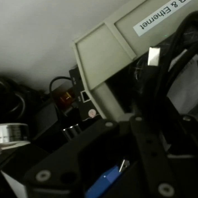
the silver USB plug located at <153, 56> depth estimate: 150 mm
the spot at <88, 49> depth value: 196 mm
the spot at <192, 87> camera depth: 313 mm
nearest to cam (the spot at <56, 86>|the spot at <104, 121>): the spot at <104, 121>
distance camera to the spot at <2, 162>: 246 mm
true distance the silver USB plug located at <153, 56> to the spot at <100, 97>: 62 mm
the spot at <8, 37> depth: 206 mm
